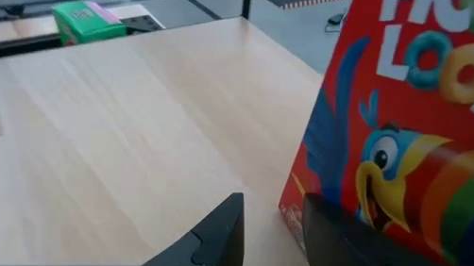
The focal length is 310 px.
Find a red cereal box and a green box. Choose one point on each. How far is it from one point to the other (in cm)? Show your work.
Red cereal box: pixel (421, 151), depth ≈ 7.1 cm
Green box: pixel (87, 24), depth ≈ 29.2 cm
Difference across the image ≈ 23.1 cm
Depth difference = 29.2 − 7.1 = 22.1 cm
Straight-line distance = √(difference across the image² + depth difference²) = √(23.1² + 22.1²) = 32.0 cm
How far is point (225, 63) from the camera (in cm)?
21.9
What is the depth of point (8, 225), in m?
0.269
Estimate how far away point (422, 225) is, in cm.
7.0
